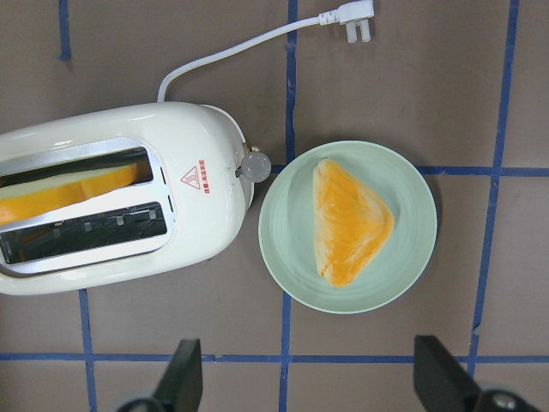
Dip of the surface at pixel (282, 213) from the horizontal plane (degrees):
13
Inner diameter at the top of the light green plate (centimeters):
19
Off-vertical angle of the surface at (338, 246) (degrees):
80
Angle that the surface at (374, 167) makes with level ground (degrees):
15
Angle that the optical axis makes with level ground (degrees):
79
